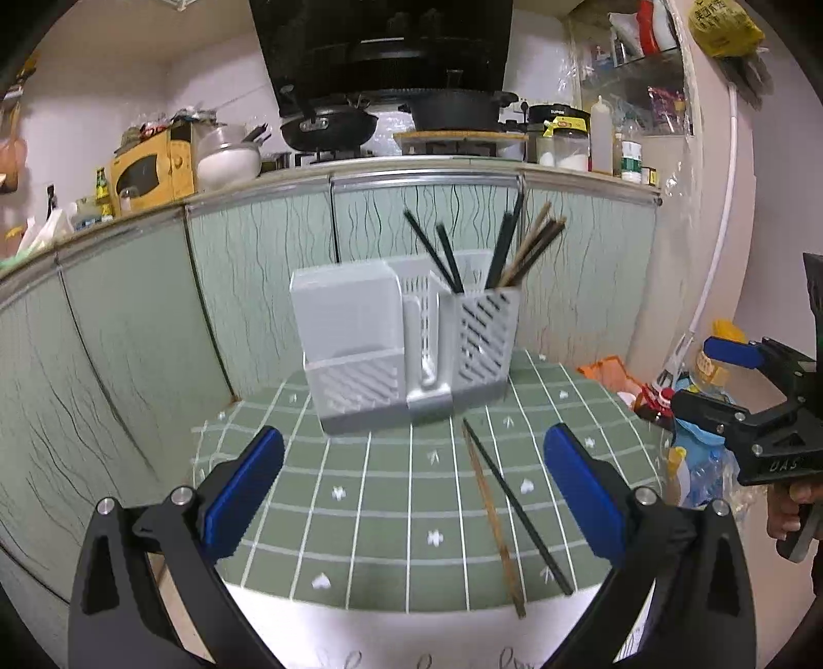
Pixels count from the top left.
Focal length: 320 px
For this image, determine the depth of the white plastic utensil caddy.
32.3 cm

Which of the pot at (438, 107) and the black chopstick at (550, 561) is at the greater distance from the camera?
the pot

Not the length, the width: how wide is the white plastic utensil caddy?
23.5 cm

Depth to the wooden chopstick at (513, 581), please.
20.1 cm

